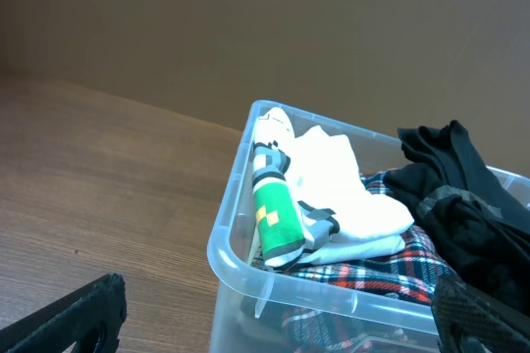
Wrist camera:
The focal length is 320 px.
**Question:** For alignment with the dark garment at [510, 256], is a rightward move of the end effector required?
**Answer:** yes

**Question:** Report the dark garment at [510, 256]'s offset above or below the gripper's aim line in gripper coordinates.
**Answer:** down by 8.2 cm

